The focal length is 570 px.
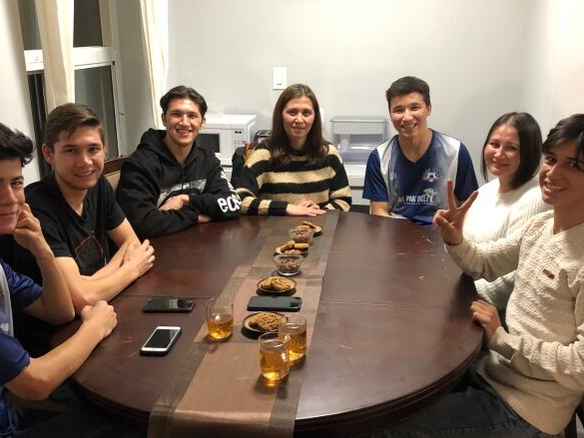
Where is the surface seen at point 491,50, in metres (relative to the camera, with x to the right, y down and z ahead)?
(1.43, -1.21, 4.06)

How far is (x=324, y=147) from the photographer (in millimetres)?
2783

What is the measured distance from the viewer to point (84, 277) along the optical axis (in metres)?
1.66

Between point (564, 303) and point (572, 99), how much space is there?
77.5 inches

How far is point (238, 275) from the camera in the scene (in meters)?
1.75

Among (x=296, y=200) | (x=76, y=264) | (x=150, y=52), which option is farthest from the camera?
(x=150, y=52)

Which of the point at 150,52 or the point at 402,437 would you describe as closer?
the point at 402,437

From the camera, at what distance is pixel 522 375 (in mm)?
1469

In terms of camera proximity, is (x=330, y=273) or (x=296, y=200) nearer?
(x=330, y=273)

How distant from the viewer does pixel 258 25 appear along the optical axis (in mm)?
4166

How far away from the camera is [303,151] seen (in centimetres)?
274

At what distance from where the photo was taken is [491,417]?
4.65 feet

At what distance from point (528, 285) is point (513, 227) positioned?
0.39 metres

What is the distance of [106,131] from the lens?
3.67m

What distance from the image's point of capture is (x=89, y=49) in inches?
131

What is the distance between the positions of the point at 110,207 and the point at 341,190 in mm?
1195

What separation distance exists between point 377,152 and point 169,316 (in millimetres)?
1650

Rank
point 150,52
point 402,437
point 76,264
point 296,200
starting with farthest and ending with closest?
point 150,52 → point 296,200 → point 76,264 → point 402,437

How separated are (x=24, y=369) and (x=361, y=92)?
345 centimetres

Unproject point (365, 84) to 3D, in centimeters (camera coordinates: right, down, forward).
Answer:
(55, -100, 419)

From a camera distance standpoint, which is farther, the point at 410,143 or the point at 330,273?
the point at 410,143

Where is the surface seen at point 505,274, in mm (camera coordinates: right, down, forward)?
(678, 177, 1803)

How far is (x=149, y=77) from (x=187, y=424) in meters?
2.90
